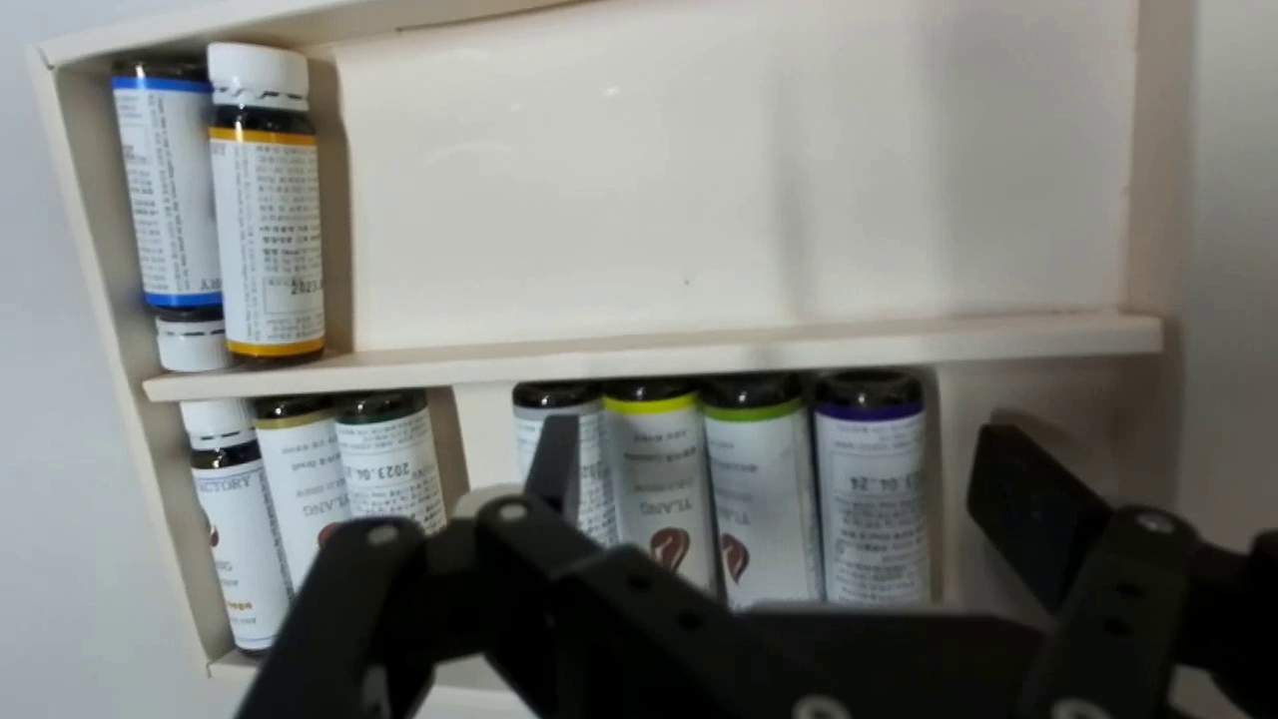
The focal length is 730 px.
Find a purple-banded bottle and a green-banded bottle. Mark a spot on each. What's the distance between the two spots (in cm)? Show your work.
Purple-banded bottle: at (871, 490), depth ≈ 16.5 cm
Green-banded bottle: at (764, 490), depth ≈ 17.1 cm
Difference in the image plane ≈ 2.3 cm
Depth difference = 17.1 - 16.5 = 0.6 cm
Total distance = sqrt(difference in the image plane^2 + depth difference^2) = sqrt(2.3^2 + 0.6^2) = 2.4 cm
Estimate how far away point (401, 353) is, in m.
0.204
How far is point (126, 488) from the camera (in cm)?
25.3
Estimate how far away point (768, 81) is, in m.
0.173
